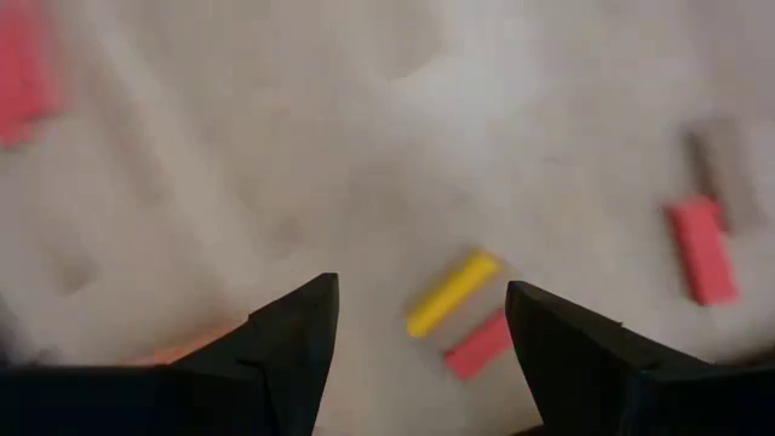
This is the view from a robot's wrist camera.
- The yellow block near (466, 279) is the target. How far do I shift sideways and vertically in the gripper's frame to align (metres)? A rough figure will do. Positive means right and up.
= 0.04, -0.07
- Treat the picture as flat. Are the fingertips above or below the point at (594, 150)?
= below
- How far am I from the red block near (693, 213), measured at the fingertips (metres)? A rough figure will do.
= 0.25
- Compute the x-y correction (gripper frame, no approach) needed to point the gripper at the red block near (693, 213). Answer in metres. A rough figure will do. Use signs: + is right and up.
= 0.19, -0.03
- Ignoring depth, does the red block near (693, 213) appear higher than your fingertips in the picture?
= yes
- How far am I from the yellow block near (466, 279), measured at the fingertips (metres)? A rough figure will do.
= 0.16
